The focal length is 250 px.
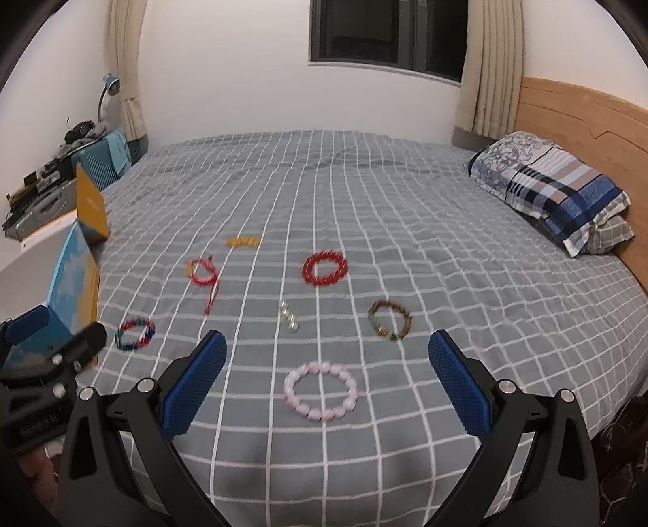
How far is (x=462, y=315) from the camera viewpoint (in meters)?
0.314

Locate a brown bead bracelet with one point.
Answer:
(389, 320)

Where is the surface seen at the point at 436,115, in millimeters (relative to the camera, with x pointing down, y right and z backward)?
(-775, 550, -1056)

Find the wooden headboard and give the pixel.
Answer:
(587,121)

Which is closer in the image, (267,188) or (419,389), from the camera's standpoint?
(419,389)

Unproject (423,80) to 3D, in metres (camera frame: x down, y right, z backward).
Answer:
(-0.923, 0.462, -0.944)

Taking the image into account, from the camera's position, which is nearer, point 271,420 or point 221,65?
point 271,420

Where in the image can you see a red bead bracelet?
(325, 268)

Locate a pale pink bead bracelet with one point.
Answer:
[320,390]

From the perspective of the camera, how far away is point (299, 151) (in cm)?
94.2

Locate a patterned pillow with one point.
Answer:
(555,190)

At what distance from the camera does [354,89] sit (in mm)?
991

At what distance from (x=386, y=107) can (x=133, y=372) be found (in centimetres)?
133.7

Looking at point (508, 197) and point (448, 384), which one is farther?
point (508, 197)

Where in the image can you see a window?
[388, 32]

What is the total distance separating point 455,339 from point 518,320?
0.131m

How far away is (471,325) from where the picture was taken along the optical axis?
299mm

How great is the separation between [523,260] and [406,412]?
40.5 centimetres

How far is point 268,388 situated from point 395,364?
14.2 centimetres

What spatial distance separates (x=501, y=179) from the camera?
2.283ft

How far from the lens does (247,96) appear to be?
0.982 m

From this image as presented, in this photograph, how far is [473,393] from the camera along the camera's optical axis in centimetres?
6.6

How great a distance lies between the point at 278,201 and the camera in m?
0.610
